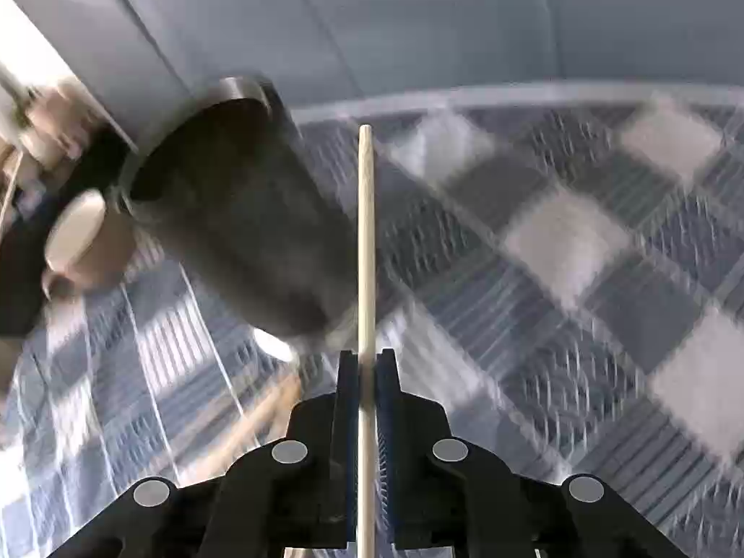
black cup position in the image:
[243, 208]
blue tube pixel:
no blue tube in view
